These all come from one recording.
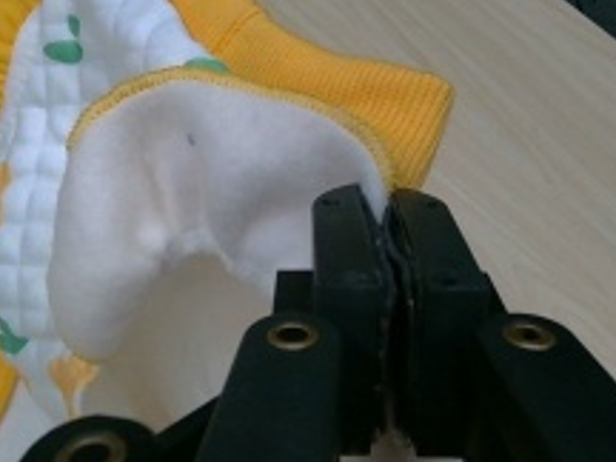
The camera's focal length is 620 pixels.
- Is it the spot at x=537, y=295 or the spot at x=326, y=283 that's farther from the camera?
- I think the spot at x=537, y=295.
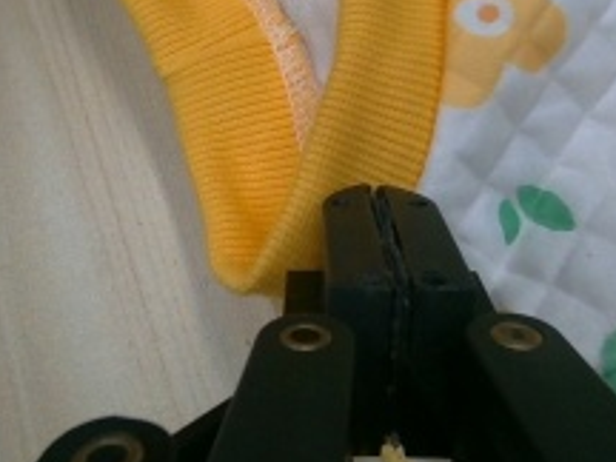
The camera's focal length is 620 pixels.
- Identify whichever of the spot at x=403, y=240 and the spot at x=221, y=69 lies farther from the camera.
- The spot at x=221, y=69 sits farther back.
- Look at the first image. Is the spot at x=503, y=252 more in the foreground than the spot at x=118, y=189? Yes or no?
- No.
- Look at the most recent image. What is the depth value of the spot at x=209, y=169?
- It's about 10.8 cm away.
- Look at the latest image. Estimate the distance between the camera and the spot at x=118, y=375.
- Somewhere near 12.9 cm.
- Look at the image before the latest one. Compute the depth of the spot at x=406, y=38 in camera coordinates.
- Close to 35.4 cm.
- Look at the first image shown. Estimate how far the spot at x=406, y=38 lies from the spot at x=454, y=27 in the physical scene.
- Somewhere around 3.3 cm.
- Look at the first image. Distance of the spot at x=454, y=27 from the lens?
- Maybe 36.2 cm.
